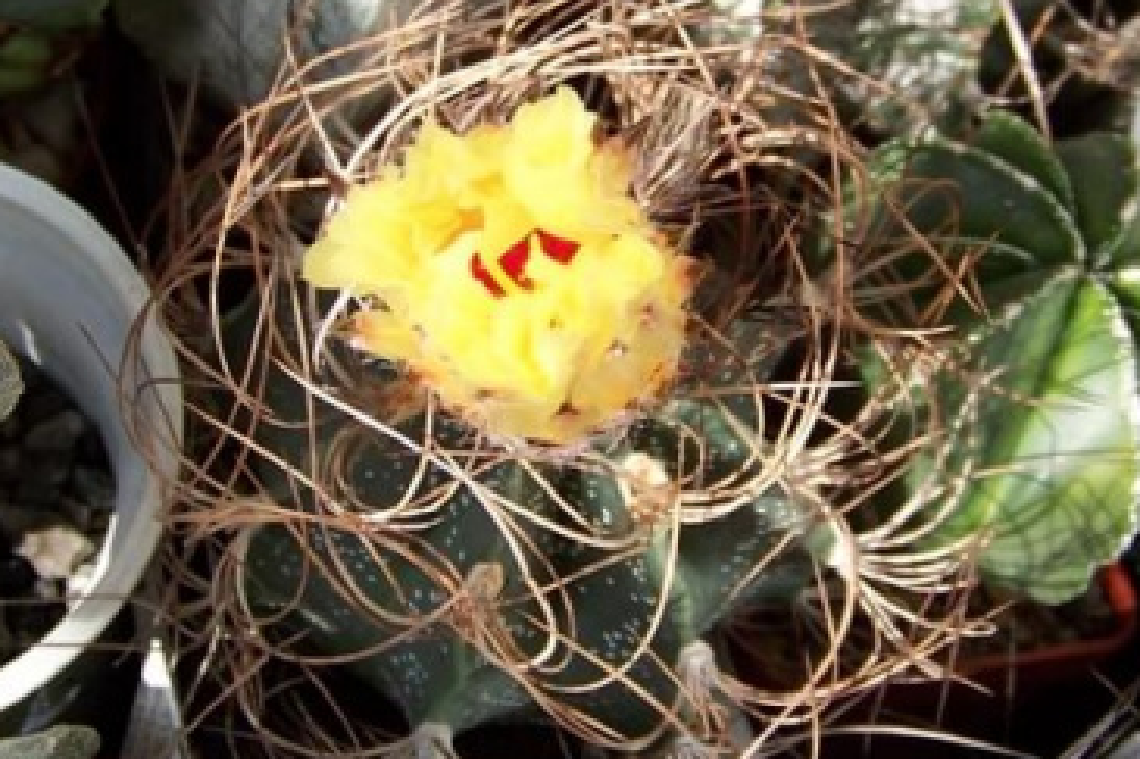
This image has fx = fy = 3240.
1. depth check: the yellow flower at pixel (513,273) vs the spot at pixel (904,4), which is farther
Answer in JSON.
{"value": "spot at pixel (904,4)"}
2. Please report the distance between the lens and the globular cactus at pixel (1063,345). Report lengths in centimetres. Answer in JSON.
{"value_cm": 55.3}
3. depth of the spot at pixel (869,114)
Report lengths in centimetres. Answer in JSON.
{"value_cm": 60.1}
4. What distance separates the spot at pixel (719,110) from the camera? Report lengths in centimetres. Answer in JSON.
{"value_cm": 54.0}
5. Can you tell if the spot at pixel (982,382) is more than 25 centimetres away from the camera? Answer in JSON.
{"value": true}
